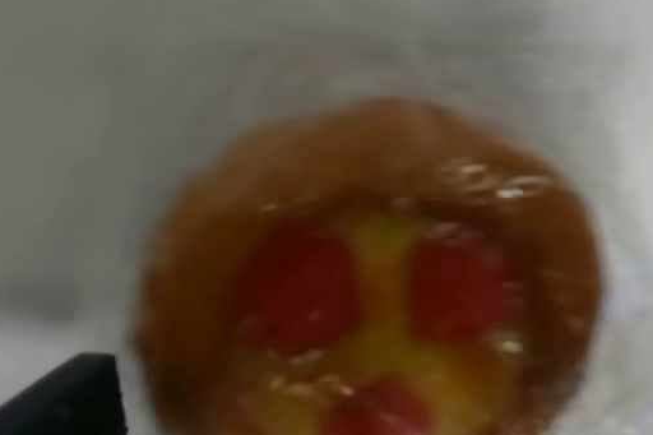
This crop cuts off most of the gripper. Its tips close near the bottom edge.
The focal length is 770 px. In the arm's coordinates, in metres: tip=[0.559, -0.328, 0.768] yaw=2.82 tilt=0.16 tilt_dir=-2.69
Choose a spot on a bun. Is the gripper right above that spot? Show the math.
Bun: pixel (376, 309)
Spot straight below the gripper: (426, 415)
Error right in the image: about -0.007 m
Error up in the image: about 0.018 m
Image right, in the arm's axes = (cos(yaw), sin(yaw)) = (cos(2.82), sin(2.82)) = (-0.949, 0.316)
Image up, in the arm's axes = (-sin(yaw), cos(yaw)) = (-0.316, -0.949)
Move = error right * image right + error up * image up = -0.007 * (-0.949, 0.316) + 0.018 * (-0.316, -0.949) = (0.001, -0.019) m
New position = tip + move = (0.559, -0.328) + (0.001, -0.019) = (0.560, -0.347) m
Length of the move = sqrt(0.001^2 + (-0.019)^2) = 0.019 m
Lined up (within 0.02 m)? 0.019 < 0.02, so yes
